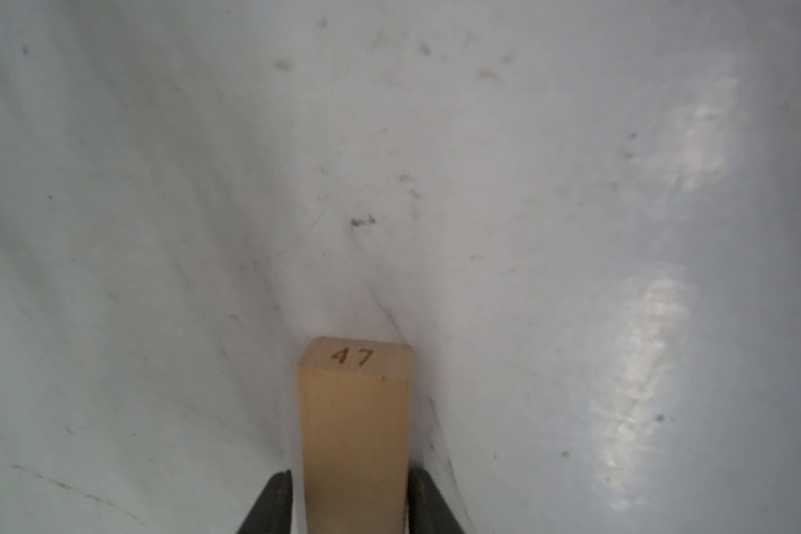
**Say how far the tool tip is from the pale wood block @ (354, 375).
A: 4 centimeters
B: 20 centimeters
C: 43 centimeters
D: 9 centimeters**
A

